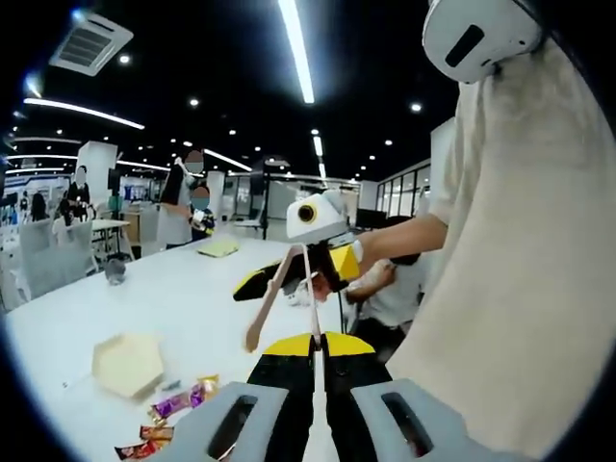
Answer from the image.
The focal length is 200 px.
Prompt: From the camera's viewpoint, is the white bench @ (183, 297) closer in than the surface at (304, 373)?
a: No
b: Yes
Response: a

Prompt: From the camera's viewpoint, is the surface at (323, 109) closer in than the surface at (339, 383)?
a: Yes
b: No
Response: b

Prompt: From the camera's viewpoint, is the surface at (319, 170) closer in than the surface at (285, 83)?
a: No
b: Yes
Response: a

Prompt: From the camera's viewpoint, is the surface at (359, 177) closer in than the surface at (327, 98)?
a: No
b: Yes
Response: a

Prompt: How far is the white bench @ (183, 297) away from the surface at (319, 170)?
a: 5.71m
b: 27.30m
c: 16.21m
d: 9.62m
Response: a

